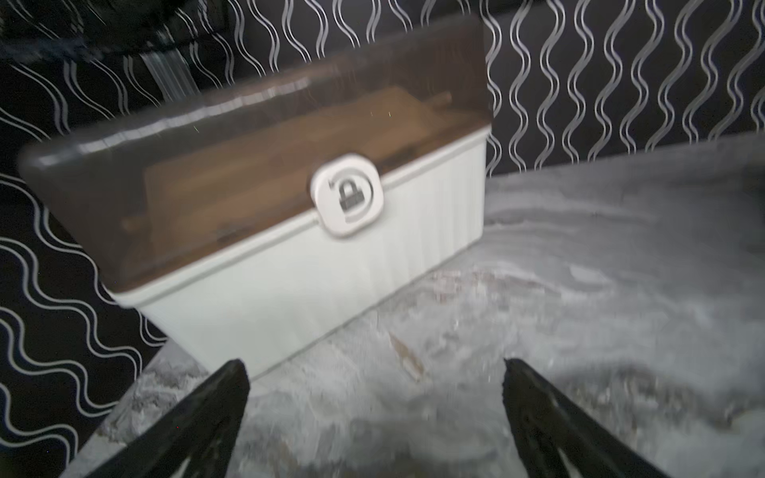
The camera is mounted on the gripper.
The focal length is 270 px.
The brown-lidded white storage box is roughly 205 mm across.
End to end, the brown-lidded white storage box spans about 299 mm.
The brown-lidded white storage box has a depth from the camera of 191 mm.
